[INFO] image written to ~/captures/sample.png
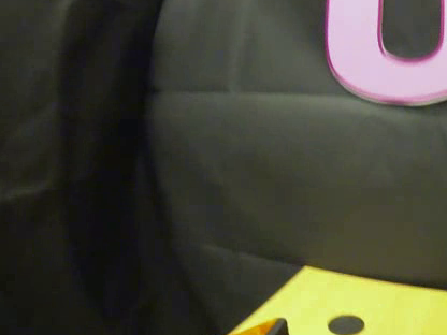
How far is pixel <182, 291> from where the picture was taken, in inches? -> 33.3 in
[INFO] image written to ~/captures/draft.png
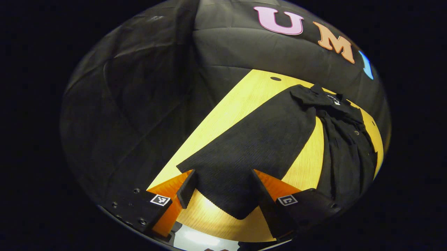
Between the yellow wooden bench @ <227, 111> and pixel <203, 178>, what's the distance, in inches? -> 6.4 in
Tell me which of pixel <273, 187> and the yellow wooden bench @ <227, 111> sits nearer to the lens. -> Pixel <273, 187>
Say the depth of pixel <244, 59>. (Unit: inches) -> 21.2 in
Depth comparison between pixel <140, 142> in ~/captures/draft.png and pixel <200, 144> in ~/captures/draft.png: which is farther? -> Pixel <140, 142> in ~/captures/draft.png
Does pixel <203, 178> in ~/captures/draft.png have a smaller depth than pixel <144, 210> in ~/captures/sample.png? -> Yes
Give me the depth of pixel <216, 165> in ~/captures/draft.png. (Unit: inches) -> 5.6 in
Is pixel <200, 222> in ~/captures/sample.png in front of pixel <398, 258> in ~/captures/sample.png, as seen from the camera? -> No
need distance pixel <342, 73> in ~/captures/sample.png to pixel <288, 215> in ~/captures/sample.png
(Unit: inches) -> 11.8 in
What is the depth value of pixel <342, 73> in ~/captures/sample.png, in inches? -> 20.0 in
